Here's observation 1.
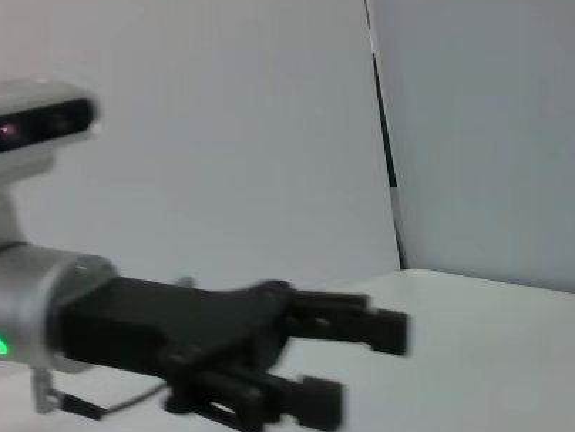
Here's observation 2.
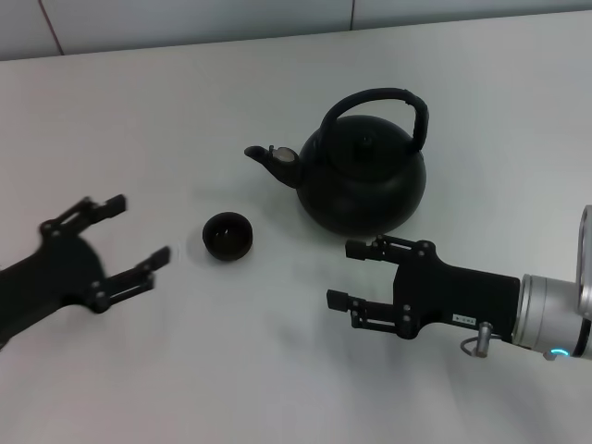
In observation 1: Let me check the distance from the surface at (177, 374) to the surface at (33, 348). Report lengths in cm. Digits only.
8.4

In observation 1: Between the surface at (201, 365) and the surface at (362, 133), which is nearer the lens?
surface at (201, 365)

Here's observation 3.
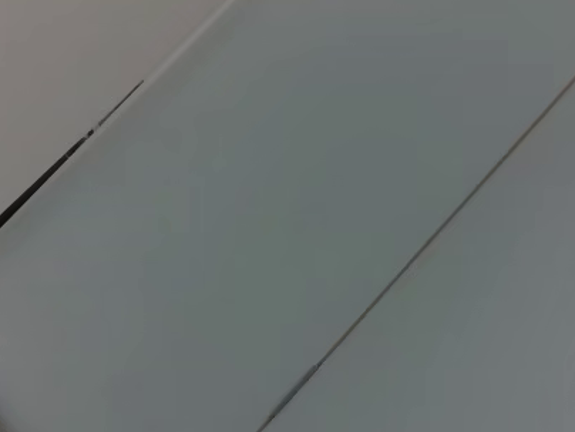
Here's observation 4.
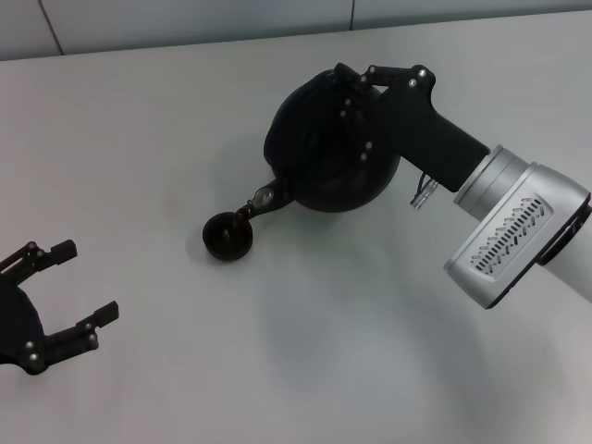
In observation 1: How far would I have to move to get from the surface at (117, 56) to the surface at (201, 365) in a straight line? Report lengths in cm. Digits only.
56.0

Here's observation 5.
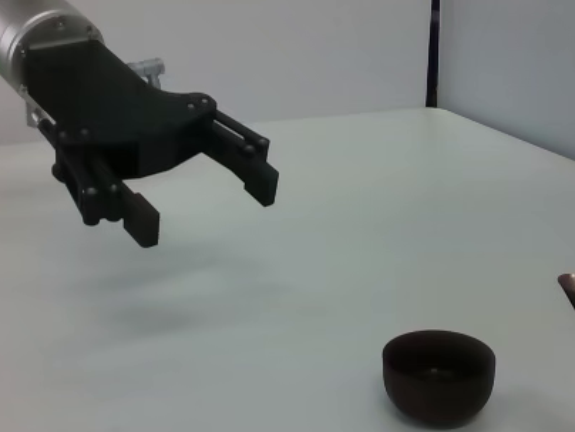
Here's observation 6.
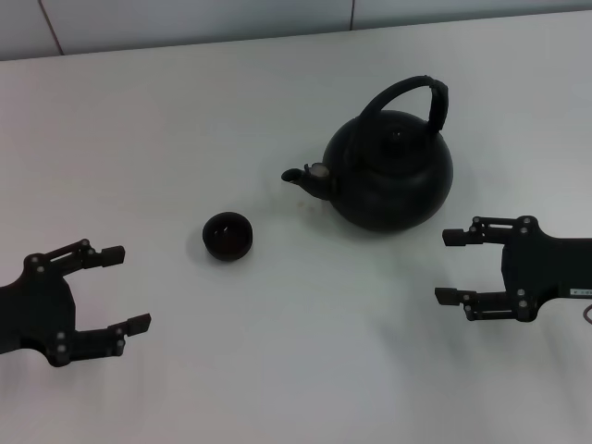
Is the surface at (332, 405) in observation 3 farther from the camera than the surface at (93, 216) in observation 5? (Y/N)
Y.

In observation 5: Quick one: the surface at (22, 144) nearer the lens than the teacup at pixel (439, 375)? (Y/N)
N.

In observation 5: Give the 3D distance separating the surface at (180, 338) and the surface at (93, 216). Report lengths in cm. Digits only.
9.2

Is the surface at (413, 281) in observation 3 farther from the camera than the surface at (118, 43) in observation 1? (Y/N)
N.

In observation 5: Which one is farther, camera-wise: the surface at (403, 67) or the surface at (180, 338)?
surface at (403, 67)

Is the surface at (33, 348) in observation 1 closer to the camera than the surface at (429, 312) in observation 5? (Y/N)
Y.

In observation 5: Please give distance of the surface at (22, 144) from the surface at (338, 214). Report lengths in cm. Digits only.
38.5

